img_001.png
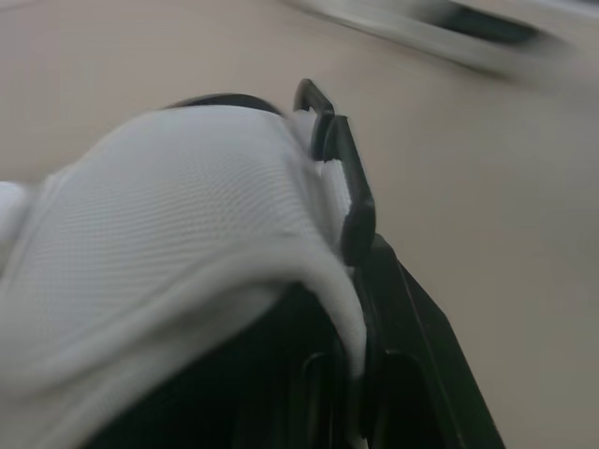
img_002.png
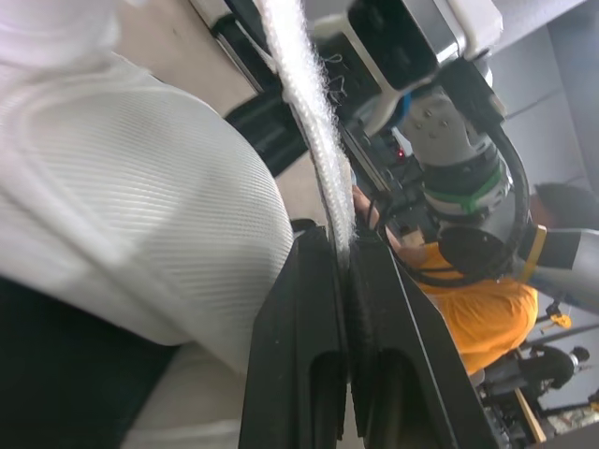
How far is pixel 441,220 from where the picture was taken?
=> 0.288 m.
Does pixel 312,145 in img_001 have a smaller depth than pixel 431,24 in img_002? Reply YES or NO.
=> YES.
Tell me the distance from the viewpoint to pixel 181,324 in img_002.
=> 0.073 m.
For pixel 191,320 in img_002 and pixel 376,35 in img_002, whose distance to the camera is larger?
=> Pixel 376,35 in img_002.
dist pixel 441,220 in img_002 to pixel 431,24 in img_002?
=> 0.187 m.
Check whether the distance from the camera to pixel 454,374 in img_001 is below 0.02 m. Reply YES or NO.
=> NO.
